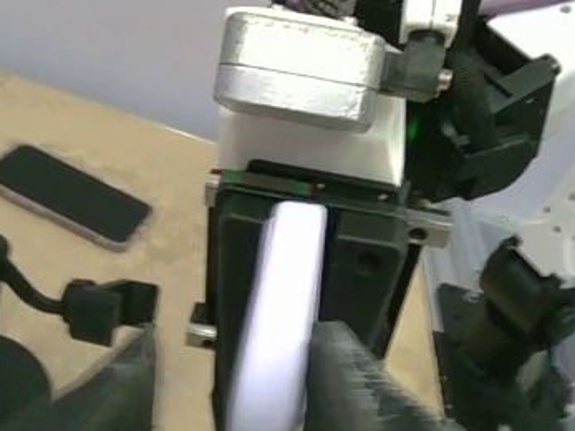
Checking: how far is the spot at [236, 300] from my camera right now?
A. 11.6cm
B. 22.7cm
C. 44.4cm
B. 22.7cm
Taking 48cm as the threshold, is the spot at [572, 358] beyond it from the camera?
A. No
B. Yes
B. Yes
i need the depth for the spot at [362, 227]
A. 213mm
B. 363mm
A. 213mm
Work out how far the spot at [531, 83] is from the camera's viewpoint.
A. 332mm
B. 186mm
A. 332mm
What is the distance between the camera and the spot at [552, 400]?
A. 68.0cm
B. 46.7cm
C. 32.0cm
A. 68.0cm
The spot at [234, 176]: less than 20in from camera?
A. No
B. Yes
B. Yes
